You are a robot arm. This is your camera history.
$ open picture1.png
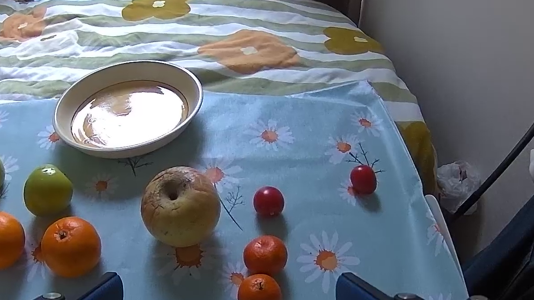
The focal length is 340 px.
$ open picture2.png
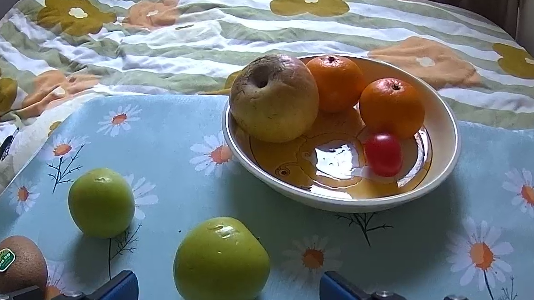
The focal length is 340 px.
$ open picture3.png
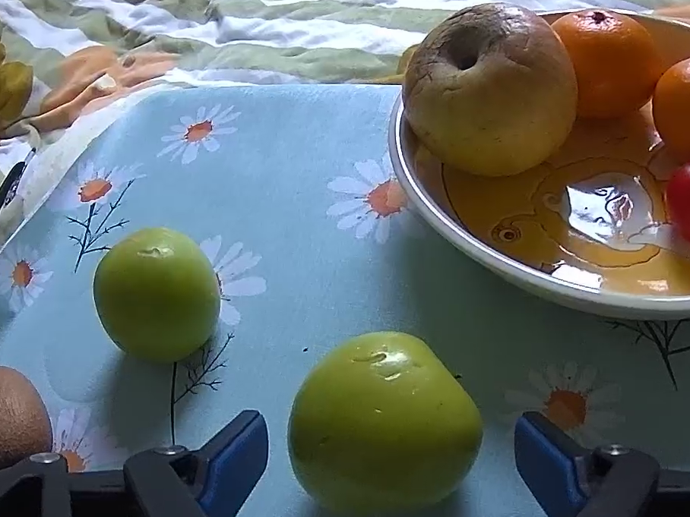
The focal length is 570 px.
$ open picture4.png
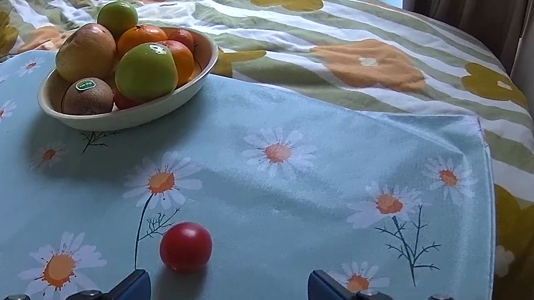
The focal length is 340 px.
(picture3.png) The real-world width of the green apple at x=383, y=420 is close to 0.047 meters.
